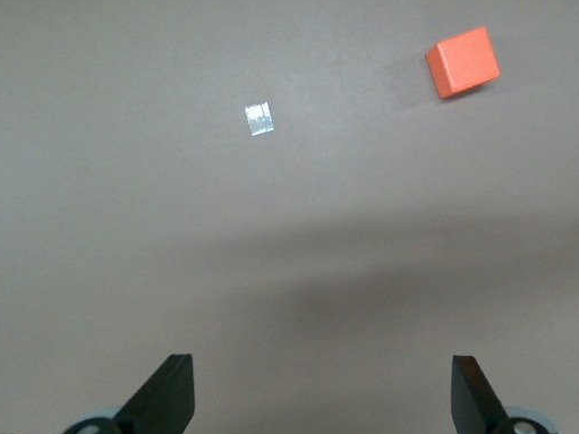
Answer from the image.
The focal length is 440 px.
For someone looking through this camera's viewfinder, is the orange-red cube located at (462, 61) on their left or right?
right

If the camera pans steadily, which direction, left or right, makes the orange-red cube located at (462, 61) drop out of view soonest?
left

